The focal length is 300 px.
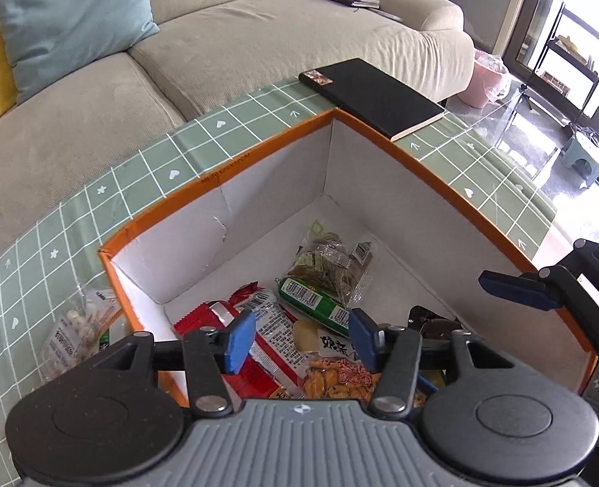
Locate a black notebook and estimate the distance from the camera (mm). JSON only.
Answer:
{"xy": [373, 94], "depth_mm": 421}

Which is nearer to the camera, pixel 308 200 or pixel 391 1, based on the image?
pixel 308 200

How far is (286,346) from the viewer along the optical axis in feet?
0.732

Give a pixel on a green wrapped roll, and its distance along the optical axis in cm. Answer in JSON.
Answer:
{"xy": [316, 304], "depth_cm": 24.3}

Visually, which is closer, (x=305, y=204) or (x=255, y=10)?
(x=305, y=204)

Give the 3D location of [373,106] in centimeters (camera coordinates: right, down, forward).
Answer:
(10.9, -20.1, 40.4)

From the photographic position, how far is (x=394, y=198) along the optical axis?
24.6cm

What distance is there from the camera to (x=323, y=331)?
23.6 centimetres

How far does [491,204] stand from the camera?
1.100ft

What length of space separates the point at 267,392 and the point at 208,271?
12.2 centimetres

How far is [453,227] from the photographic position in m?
0.208

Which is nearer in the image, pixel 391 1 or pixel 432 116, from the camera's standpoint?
pixel 432 116

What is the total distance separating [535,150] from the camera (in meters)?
1.187

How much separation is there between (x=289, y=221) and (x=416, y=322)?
0.520 ft

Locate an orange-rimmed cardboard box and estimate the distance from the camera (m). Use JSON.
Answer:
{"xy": [227, 167], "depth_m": 0.199}

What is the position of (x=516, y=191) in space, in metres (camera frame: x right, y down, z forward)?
(0.311, -0.075, 0.350)

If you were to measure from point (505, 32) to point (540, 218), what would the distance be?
6.639 ft

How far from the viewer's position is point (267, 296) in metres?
0.252

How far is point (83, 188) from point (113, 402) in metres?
0.400

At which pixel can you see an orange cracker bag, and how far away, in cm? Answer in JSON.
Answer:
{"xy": [337, 383], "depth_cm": 20.6}

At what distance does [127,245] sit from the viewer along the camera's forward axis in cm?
17.8

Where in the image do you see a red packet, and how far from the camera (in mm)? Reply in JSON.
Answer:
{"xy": [262, 360], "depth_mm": 217}

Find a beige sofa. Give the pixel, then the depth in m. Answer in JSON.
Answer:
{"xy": [260, 33], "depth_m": 0.553}
